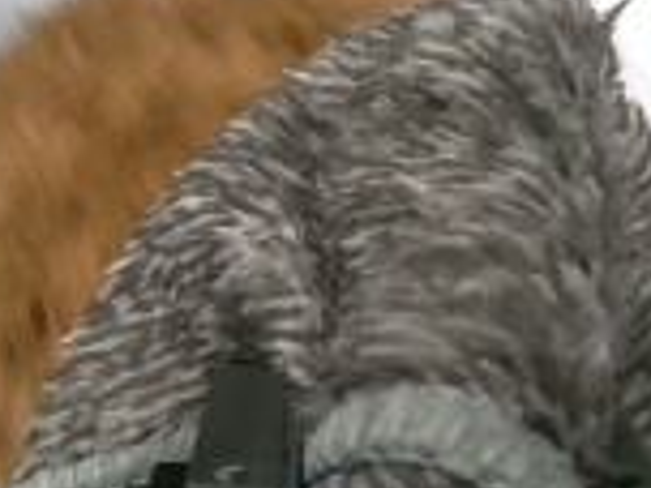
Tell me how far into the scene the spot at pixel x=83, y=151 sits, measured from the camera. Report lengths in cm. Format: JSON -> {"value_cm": 19.2}
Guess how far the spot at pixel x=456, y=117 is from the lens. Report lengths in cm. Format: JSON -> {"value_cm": 10.0}
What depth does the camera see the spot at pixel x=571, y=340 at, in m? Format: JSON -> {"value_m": 0.082}
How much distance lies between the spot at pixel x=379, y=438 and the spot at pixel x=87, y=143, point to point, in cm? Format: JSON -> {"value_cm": 13.5}
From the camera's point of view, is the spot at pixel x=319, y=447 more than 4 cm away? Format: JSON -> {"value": true}
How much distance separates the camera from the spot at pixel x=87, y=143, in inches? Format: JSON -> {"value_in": 7.5}
